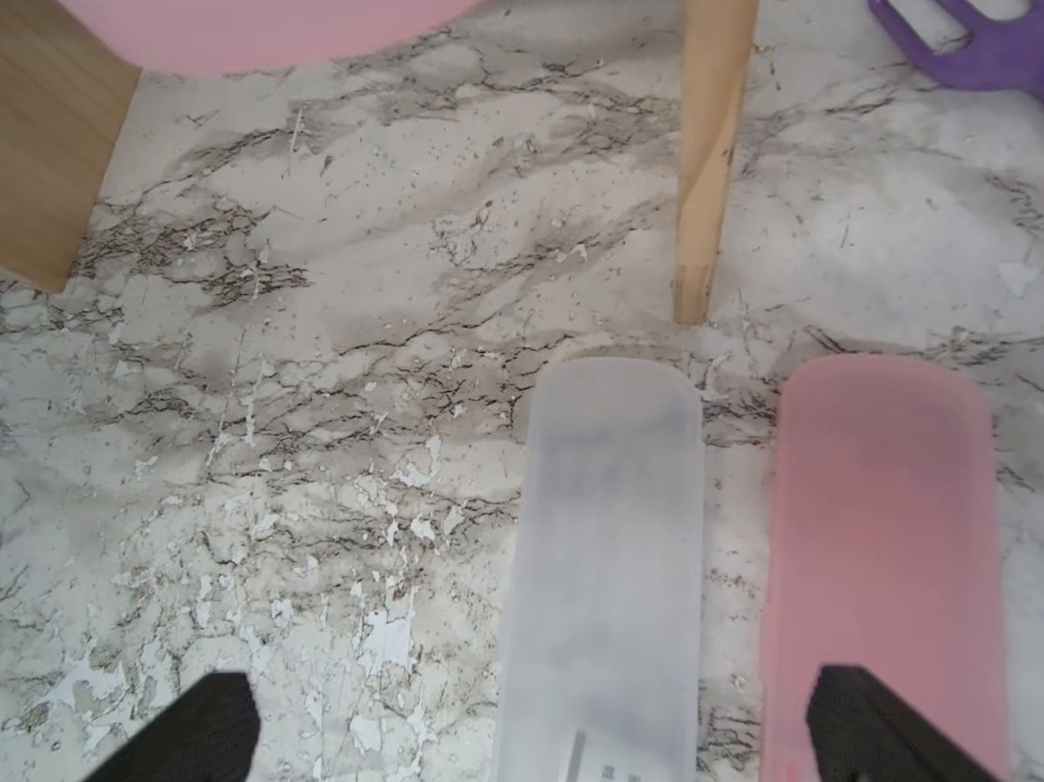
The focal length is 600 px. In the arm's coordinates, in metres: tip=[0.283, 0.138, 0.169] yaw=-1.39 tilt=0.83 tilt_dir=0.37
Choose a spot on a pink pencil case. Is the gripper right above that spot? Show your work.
Pink pencil case: pixel (885, 503)
Going straight down, the gripper lands at: (599, 643)
Gap right in the picture ≈ 0.115 m
Gap up in the picture ≈ 0.050 m
Picture right, in the arm's axes = (cos(yaw), sin(yaw)) = (cos(-1.39), sin(-1.39)) = (0.180, -0.984)
Picture up, in the arm's axes = (-sin(yaw), cos(yaw)) = (0.984, 0.180)
Move = gap right × picture right + gap up × picture up = 0.115 × (0.180, -0.984) + 0.050 × (0.984, 0.180) = (0.070, -0.104) m
Goal = tip + move = (0.283, 0.138) + (0.070, -0.104) = (0.353, 0.034) m
Length of the move = √(0.070² + (-0.104)²) = 0.125 m
Lined up (within 0.02 m)? 0.125 ≥ 0.02, so no
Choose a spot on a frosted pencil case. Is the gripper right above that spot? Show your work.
Frosted pencil case: pixel (602, 576)
Going straight down, the gripper lands at: (599, 643)
Gap right in the picture ≈ 0.003 m
Gap up in the picture ≈ 0.025 m
Picture right, in the arm's axes = (cos(yaw), sin(yaw)) = (cos(-1.39), sin(-1.39)) = (0.180, -0.984)
Picture up, in the arm's axes = (-sin(yaw), cos(yaw)) = (0.984, 0.180)
Move = gap right × picture right + gap up × picture up = 0.003 × (0.180, -0.984) + 0.025 × (0.984, 0.180) = (0.025, 0.002) m
Goal = tip + move = (0.283, 0.138) + (0.025, 0.002) = (0.308, 0.140) m
Length of the move = √(0.025² + 0.002²) = 0.025 m
Lined up (within 0.02 m)? 0.025 ≥ 0.02, so no
